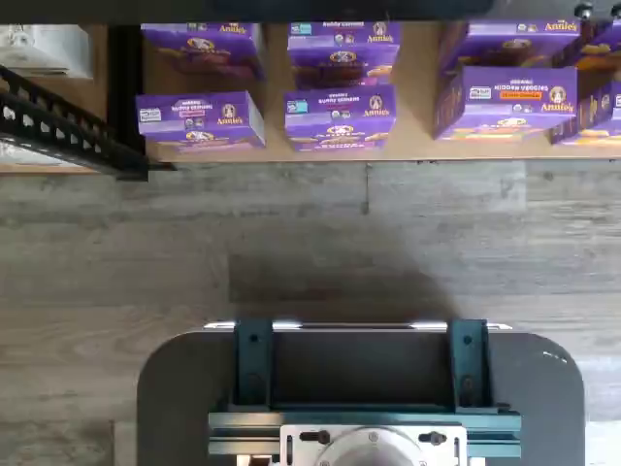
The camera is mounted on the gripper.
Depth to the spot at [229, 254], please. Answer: Somewhere near 39.5in.
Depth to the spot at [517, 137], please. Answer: Somewhere near 34.3in.
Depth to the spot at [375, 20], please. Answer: Somewhere near 13.1in.
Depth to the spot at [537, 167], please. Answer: Somewhere near 38.8in.
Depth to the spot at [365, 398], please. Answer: Somewhere near 26.1in.
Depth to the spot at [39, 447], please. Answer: Somewhere near 39.9in.
